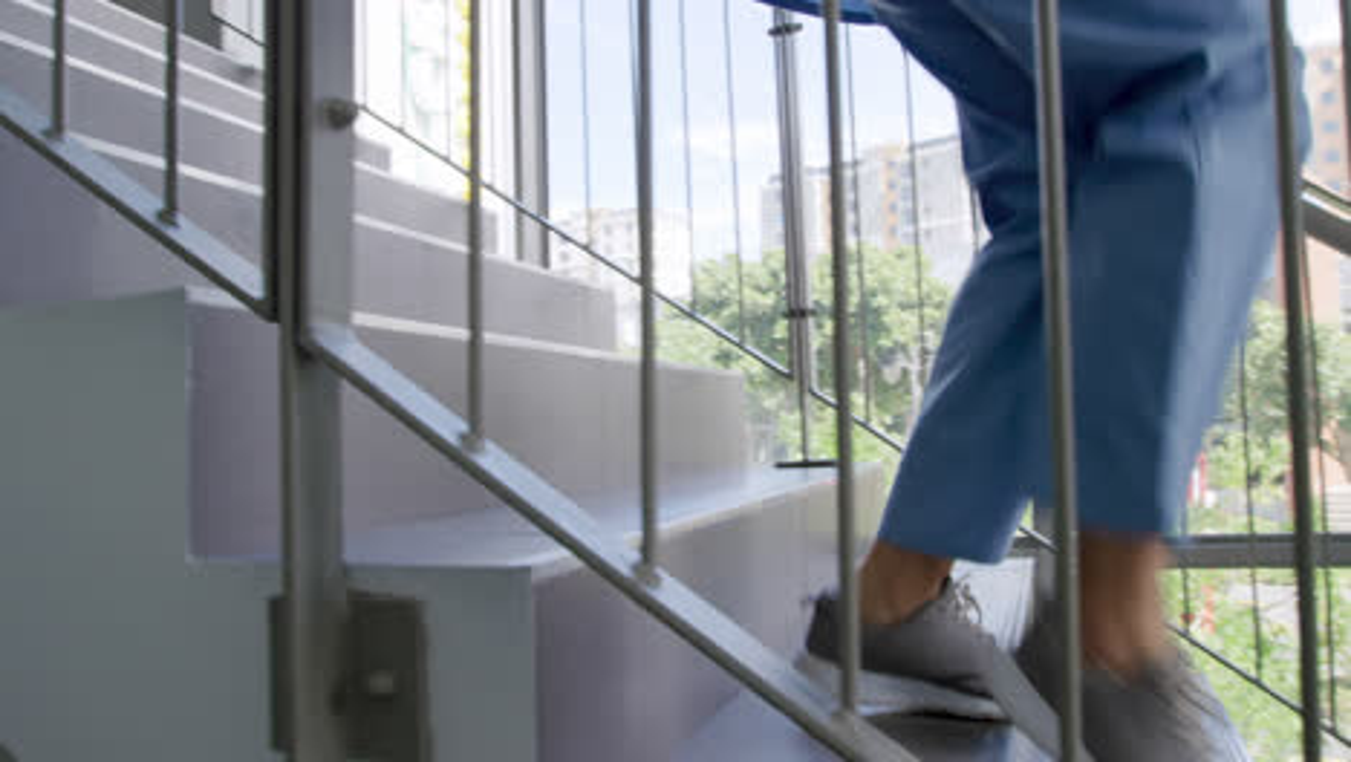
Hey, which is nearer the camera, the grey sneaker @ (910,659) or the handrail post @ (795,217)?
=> It looks like the grey sneaker is nearer.
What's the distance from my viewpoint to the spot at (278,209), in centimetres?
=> About 140.5cm from the camera.
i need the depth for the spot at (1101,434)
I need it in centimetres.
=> 128.1cm, roughly.
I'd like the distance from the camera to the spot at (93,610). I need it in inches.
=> It's about 56.6in away.
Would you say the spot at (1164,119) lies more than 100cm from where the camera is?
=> Yep
